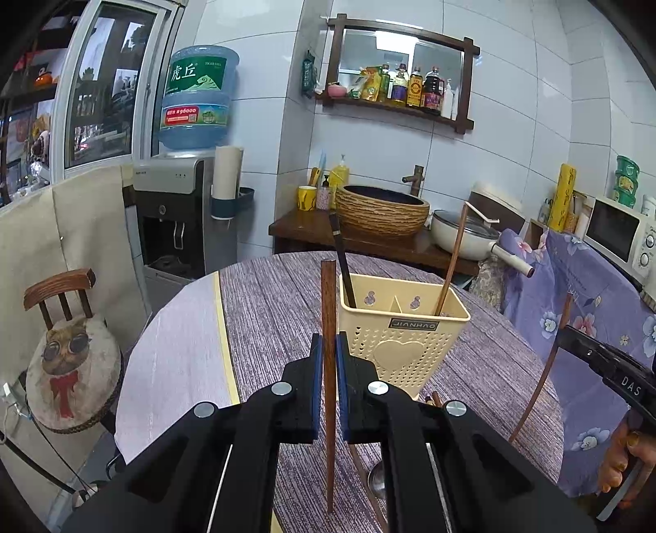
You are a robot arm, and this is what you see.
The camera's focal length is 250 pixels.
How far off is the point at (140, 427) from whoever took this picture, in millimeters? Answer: 196 mm
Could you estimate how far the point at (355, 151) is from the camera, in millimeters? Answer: 1119 mm
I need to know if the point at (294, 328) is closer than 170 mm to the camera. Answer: no
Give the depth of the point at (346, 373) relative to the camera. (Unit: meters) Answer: 0.086 m
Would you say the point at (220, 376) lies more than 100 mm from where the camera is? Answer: yes
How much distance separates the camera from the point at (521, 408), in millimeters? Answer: 280 mm
